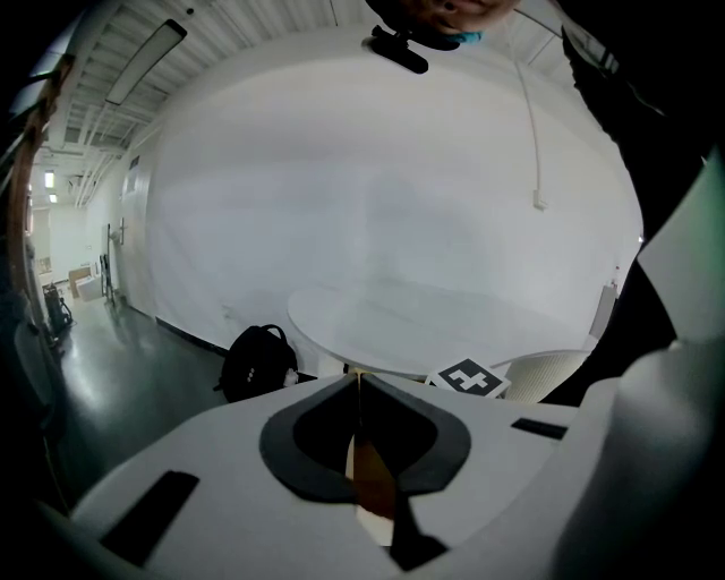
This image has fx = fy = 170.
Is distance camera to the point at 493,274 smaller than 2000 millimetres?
yes
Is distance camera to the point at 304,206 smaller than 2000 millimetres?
yes
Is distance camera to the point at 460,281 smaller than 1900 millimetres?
yes
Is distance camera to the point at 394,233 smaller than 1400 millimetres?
yes
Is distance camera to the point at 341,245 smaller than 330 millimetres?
no
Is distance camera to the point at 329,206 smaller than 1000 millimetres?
yes
